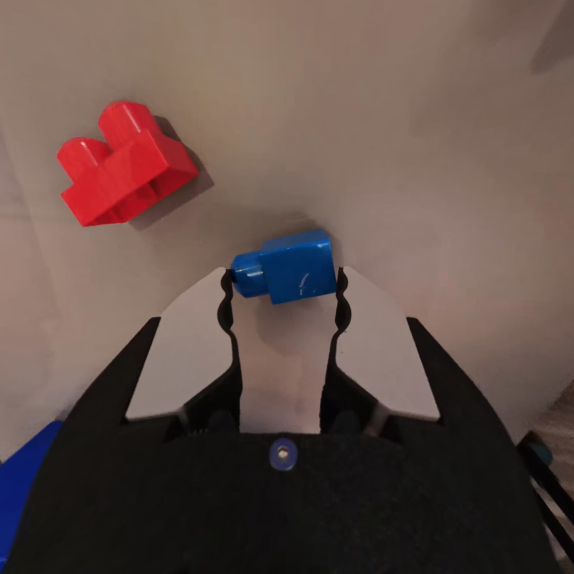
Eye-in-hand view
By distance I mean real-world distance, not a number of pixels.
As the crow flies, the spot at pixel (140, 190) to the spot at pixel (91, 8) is 8.6 cm.
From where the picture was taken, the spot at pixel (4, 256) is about 18.0 cm away.
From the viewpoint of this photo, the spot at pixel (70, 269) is 18.1 cm away.
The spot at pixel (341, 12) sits 11.2 cm from the camera.
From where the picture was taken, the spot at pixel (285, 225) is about 15.6 cm away.
